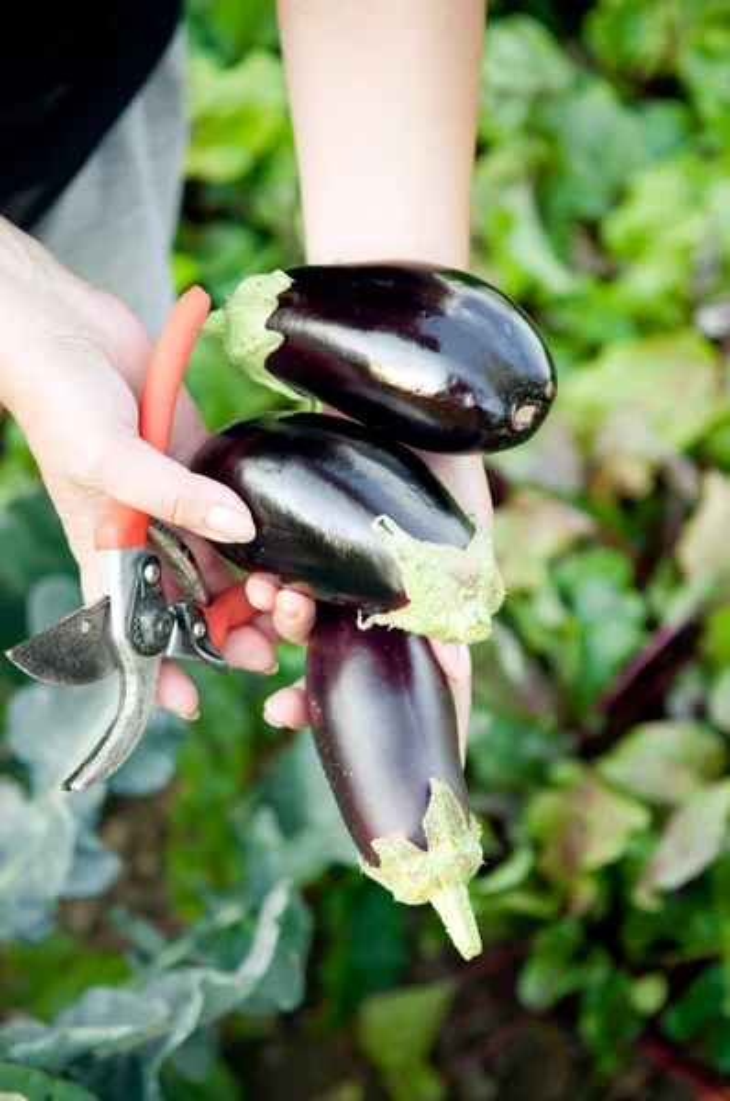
[INFO] the green eggplant calyx located at (435,867)_width (mm): 42
[INFO] est. length of the green eggplant calyx located at (435,867) (mm): 68
